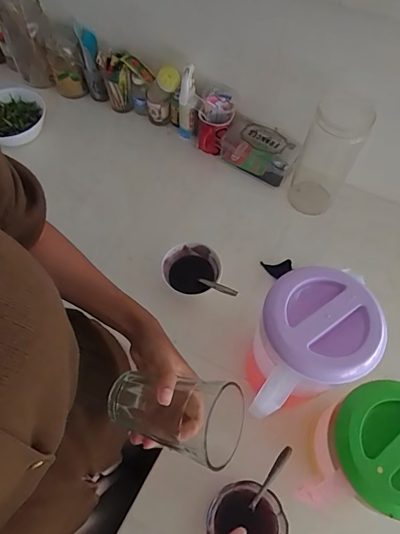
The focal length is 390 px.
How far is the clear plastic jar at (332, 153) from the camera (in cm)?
68.8
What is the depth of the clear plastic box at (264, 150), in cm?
78.0
